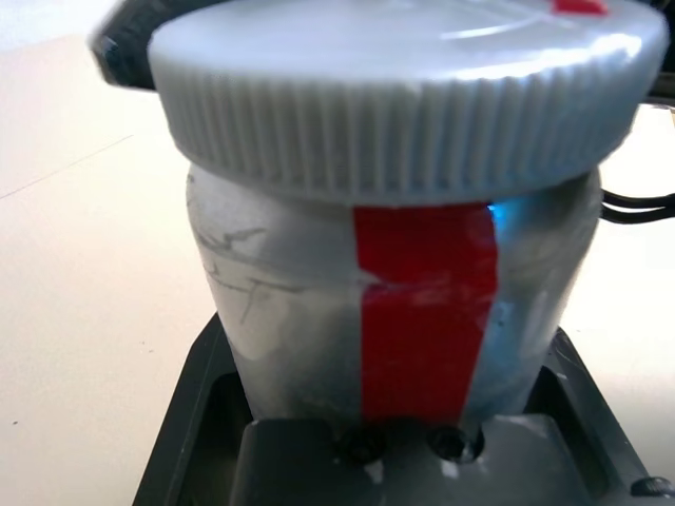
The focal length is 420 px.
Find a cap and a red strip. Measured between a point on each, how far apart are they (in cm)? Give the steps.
Cap: at (360, 102), depth: about 4.5 cm
Red strip: at (429, 255), depth: about 5.4 cm
Difference across the image: about 1.9 cm
Depth difference = 5.4 - 4.5 = 0.9 cm
Distance = sqrt(difference across the image^2 + depth difference^2) = sqrt(1.9^2 + 0.9^2) = 2.1 cm
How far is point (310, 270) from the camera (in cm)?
5.6
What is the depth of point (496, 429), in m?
0.06
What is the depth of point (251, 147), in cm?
5.1
